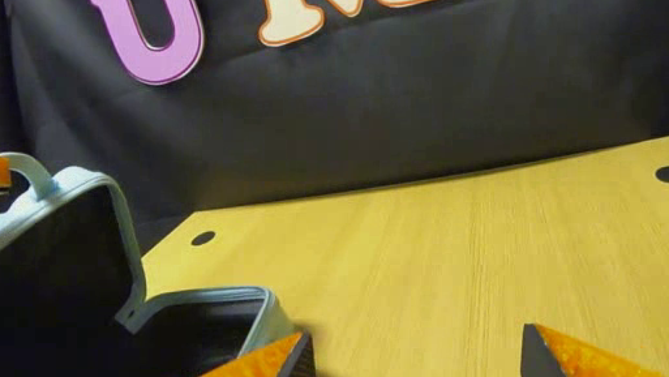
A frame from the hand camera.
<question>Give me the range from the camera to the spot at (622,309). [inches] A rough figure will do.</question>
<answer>12 inches.</answer>
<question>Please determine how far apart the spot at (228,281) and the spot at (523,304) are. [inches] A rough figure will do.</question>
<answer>17 inches.</answer>
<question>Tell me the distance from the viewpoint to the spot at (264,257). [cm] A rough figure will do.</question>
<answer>66 centimeters.</answer>
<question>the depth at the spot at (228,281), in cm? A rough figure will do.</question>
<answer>62 centimeters.</answer>
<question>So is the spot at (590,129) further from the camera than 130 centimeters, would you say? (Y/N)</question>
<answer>N.</answer>
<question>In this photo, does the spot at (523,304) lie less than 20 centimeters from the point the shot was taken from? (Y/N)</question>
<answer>N.</answer>
